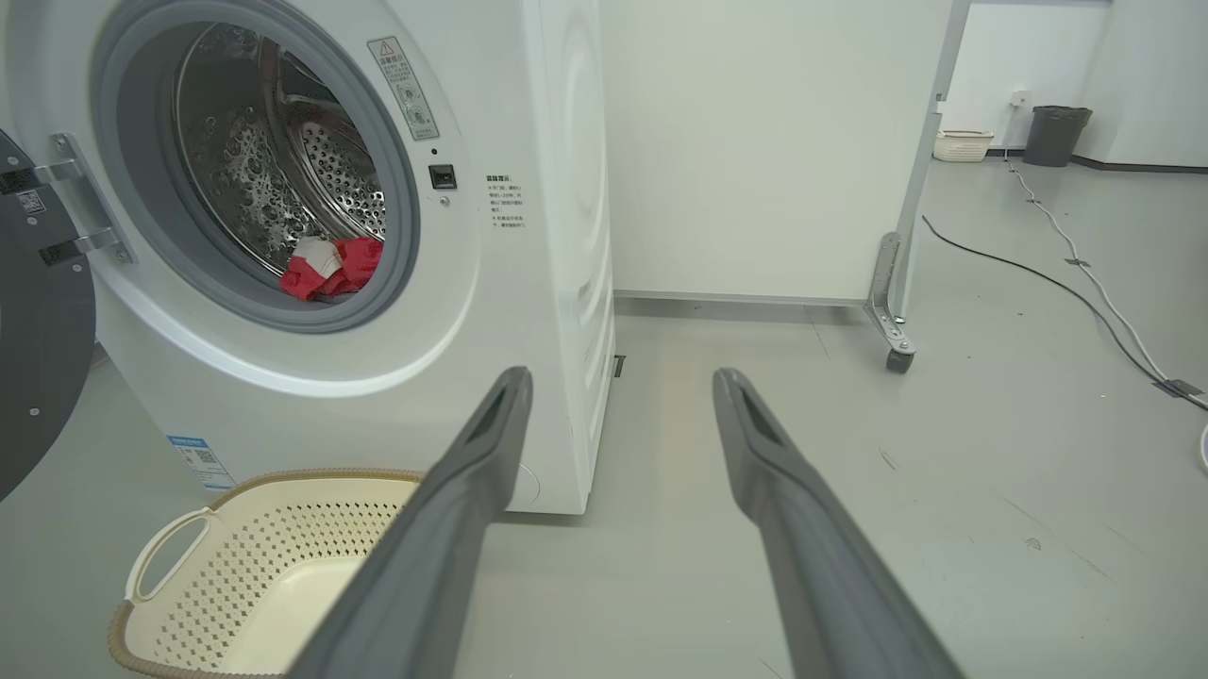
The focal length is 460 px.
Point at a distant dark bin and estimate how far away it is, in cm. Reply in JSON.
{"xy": [1056, 134], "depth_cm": 236.5}
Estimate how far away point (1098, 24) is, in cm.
220.2
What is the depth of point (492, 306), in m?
0.447
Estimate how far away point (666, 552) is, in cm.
58.5
